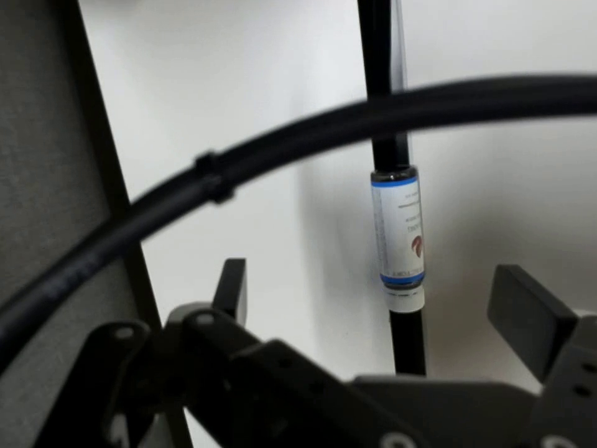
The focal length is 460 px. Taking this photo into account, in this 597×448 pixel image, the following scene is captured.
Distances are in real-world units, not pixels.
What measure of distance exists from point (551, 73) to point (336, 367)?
20.5cm

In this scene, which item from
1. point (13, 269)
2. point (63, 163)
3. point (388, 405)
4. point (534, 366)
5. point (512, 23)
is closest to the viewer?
point (388, 405)

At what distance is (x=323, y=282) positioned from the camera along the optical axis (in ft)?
0.922

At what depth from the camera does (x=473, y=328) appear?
0.878ft

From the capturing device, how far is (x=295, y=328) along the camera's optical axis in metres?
0.296

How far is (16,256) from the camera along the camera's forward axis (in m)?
0.249

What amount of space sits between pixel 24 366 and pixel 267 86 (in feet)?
0.685

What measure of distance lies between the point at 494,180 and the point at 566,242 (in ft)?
0.162

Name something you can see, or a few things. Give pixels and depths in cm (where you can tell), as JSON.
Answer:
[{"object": "white-labelled vial", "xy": [401, 231], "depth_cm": 24.7}, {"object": "black cable", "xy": [296, 144]}]

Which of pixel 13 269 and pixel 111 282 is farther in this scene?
pixel 111 282

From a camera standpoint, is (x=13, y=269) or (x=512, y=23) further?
(x=13, y=269)

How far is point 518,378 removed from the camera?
270 millimetres

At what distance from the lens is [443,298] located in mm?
267

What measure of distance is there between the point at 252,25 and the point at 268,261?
0.137 meters

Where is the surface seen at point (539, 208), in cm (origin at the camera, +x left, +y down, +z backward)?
(-12.5, -0.8, -24.0)

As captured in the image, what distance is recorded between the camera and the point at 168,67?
26.5cm

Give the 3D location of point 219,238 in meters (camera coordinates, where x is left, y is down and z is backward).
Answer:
(0.051, 0.009, -0.290)

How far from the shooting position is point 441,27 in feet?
0.742
